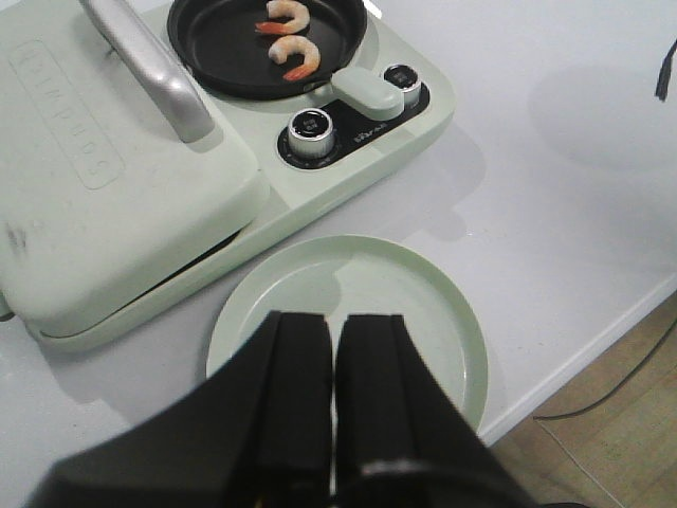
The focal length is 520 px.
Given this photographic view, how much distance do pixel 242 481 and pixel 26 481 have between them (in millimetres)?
343

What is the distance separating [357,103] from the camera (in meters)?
0.361

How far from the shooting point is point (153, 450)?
2.44 inches

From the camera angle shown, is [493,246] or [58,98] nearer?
[58,98]

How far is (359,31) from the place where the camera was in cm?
44.2

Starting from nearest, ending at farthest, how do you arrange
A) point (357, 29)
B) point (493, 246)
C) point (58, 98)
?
1. point (58, 98)
2. point (493, 246)
3. point (357, 29)

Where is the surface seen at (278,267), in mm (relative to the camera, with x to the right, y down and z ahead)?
(-45, 27, 384)

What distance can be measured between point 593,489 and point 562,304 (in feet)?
2.810

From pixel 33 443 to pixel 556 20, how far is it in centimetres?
60.0

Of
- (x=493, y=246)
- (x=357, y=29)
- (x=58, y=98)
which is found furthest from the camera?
(x=357, y=29)

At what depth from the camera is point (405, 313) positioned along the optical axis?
1.234 feet

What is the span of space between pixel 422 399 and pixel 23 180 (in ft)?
1.046

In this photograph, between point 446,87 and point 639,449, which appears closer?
point 446,87

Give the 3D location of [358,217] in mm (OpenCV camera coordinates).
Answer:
(15, -11, 426)

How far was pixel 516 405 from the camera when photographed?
1.139 ft

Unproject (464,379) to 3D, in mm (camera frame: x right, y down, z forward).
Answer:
(84, 100, 349)

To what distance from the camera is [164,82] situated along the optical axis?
302mm

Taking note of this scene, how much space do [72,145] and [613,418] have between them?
1162mm

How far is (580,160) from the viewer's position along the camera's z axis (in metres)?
0.458

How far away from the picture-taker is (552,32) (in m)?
0.545

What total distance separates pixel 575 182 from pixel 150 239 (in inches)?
13.59

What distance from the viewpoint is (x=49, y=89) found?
0.352 m

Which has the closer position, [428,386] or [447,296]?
[428,386]
